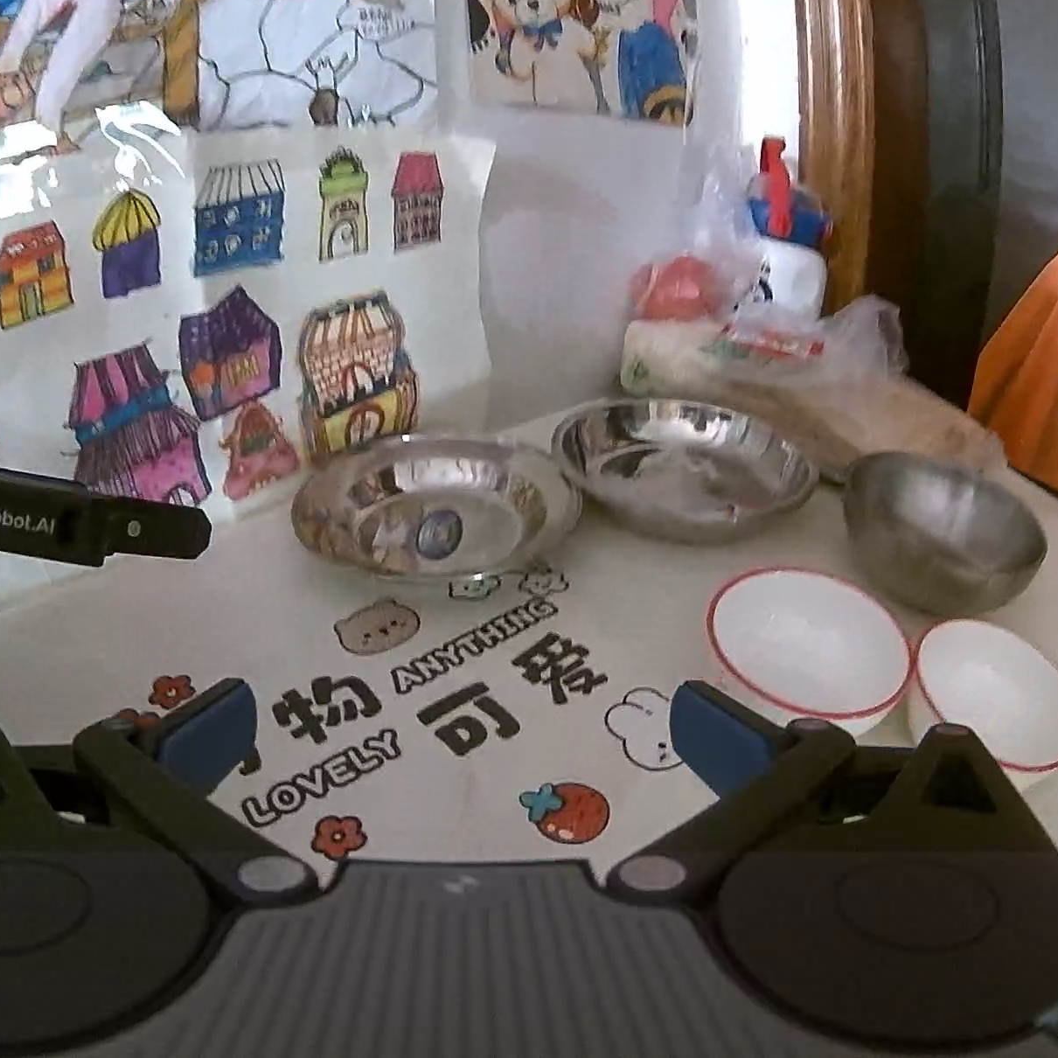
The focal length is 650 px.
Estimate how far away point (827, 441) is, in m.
0.395
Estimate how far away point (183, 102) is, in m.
0.263
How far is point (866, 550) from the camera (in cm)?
29.2
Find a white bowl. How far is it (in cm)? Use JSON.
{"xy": [803, 645], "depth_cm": 24.9}
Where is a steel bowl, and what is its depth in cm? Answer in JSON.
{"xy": [414, 507], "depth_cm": 39.1}
